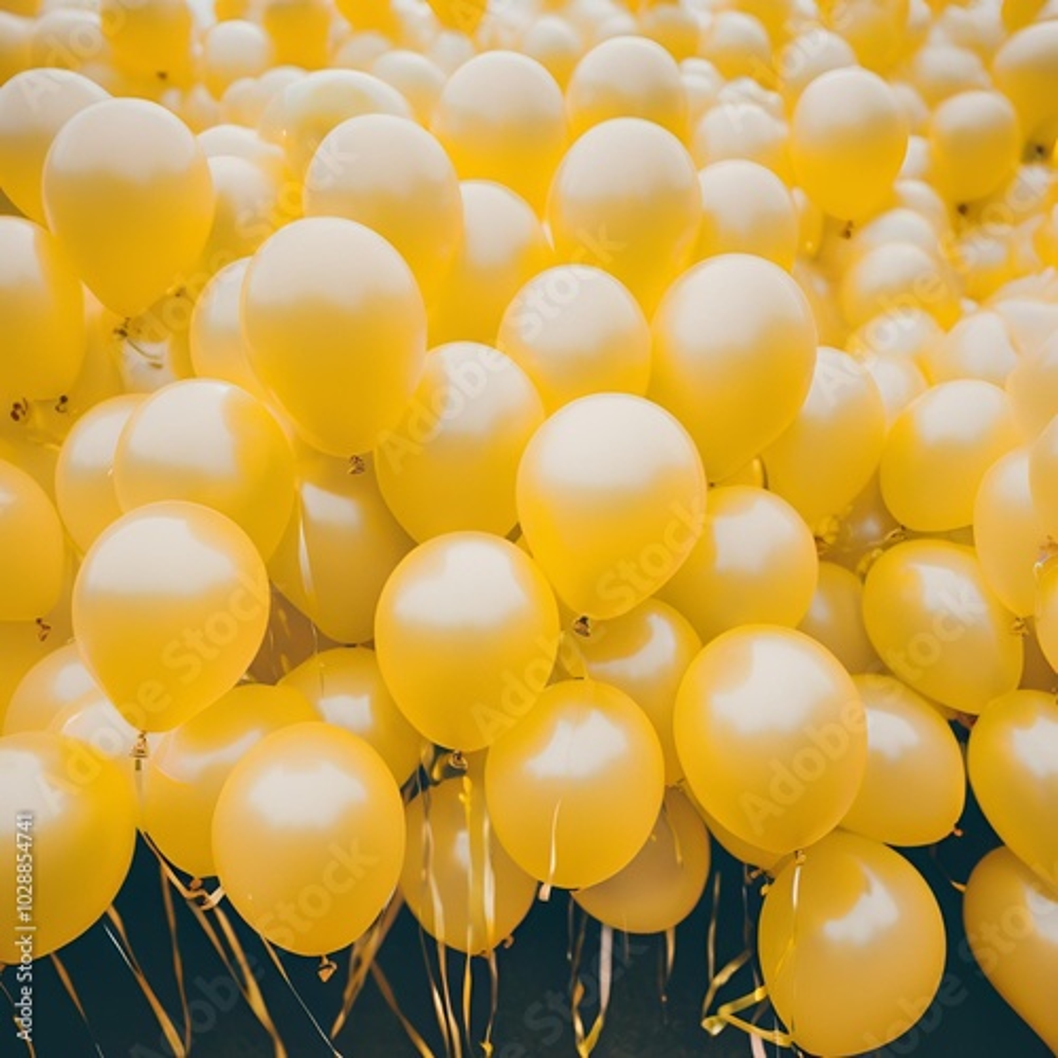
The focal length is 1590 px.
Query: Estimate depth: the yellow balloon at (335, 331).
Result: It's roughly 215 cm from the lens.
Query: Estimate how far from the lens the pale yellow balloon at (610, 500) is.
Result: Close to 212 cm.
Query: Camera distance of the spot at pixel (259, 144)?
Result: The spot at pixel (259, 144) sits about 279 cm away.
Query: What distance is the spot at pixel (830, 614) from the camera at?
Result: I'd estimate 251 cm.
